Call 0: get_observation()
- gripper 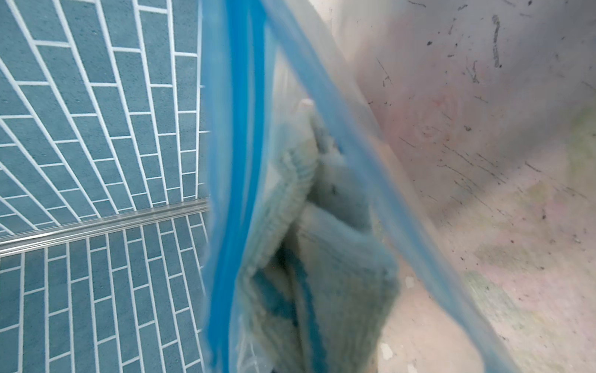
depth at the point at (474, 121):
6.4 in.
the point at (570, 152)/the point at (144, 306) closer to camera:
The point at (570, 152).
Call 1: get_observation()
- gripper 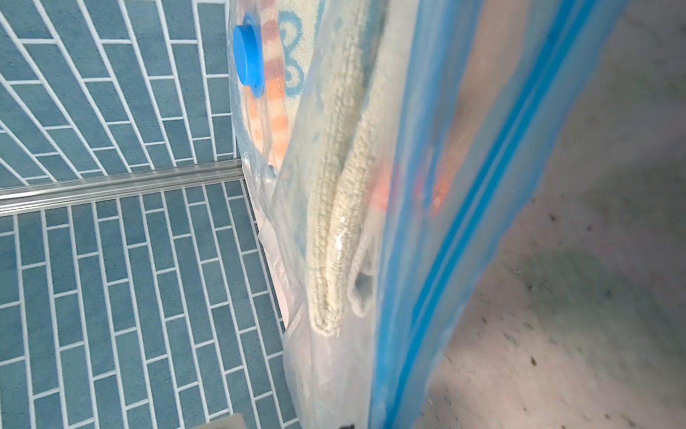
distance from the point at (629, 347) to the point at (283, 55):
9.4 in.
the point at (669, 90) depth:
2.6 in.
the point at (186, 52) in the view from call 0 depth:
16.9 in.
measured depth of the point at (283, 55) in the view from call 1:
9.6 in.
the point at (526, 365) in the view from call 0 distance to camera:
6.2 in.
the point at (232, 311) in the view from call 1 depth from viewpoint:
27.7 in.
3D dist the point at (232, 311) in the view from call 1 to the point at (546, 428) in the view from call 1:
26.7 in.
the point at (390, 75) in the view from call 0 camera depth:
8.5 in.
